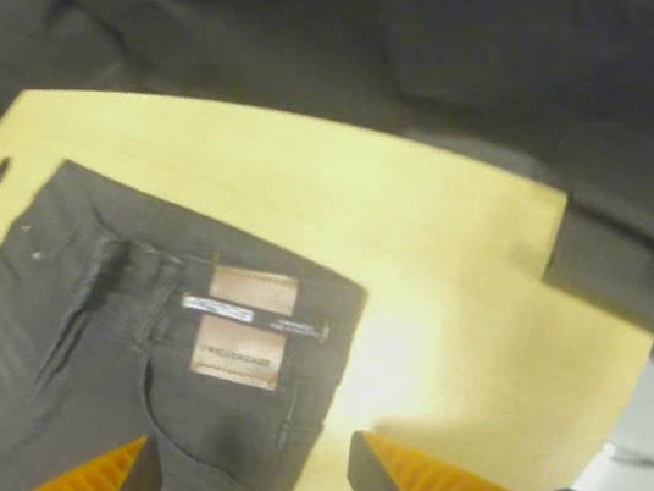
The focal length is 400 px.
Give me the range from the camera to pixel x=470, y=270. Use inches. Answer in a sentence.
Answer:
From the viewpoint of this photo, pixel x=470, y=270 is 7.8in away.
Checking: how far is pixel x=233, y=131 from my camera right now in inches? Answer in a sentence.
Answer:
The estimated depth of pixel x=233, y=131 from the camera is 10.6in.
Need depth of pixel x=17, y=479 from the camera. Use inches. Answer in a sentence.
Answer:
Pixel x=17, y=479 appears at a camera distance of 7.8in.
